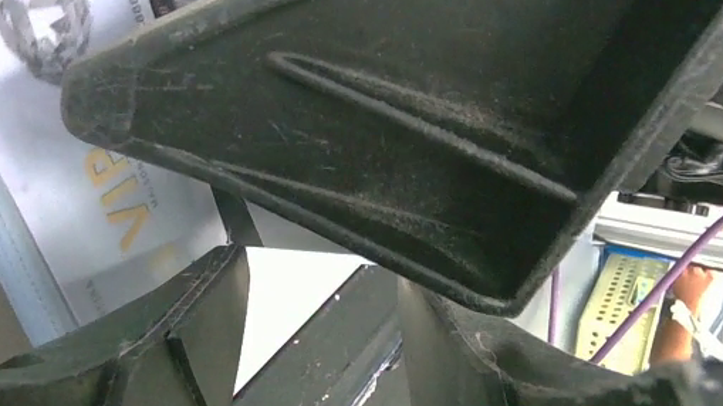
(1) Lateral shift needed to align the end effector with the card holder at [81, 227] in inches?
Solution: It's 2.3 inches to the left.
